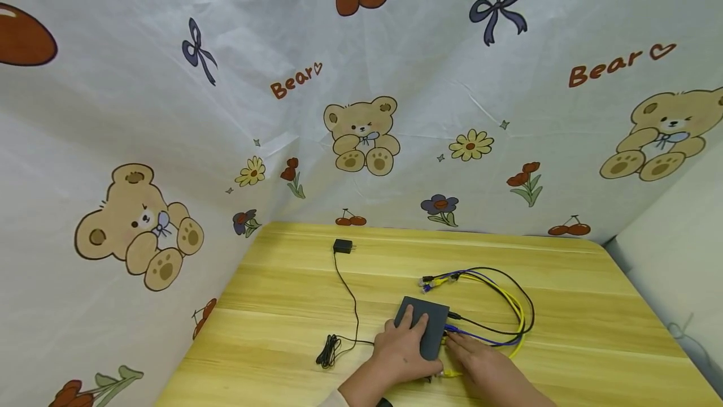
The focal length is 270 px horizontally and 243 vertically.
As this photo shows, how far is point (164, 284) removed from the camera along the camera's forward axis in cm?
45.7

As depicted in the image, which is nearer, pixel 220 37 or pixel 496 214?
pixel 220 37

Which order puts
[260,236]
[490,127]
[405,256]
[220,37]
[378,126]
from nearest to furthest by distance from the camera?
[220,37], [490,127], [378,126], [405,256], [260,236]

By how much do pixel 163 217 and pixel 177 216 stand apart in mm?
35

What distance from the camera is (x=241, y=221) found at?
2.378 feet

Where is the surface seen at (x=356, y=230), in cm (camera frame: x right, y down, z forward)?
(-0.5, 9.3, 83.2)

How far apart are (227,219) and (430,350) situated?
55.5 centimetres

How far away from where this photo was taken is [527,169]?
62.5 centimetres

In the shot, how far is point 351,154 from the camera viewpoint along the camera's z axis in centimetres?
66.7

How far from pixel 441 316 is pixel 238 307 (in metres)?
0.471

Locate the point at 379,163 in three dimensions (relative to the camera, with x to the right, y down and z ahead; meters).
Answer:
(0.053, -0.112, 0.669)

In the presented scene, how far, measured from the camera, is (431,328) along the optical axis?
0.528 meters

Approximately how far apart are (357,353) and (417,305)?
166 mm

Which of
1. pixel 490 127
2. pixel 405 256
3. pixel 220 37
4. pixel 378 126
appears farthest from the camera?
pixel 405 256

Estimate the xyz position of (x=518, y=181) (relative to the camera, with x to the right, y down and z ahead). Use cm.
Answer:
(39.3, -5.9, 65.2)

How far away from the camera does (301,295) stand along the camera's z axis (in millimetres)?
648

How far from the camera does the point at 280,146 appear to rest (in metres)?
0.652

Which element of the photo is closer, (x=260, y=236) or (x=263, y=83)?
(x=263, y=83)

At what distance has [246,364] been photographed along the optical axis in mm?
537

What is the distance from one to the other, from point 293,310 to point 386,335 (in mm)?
239

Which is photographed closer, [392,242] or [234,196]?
[234,196]

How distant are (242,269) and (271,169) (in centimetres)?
31.5

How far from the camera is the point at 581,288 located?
616 mm
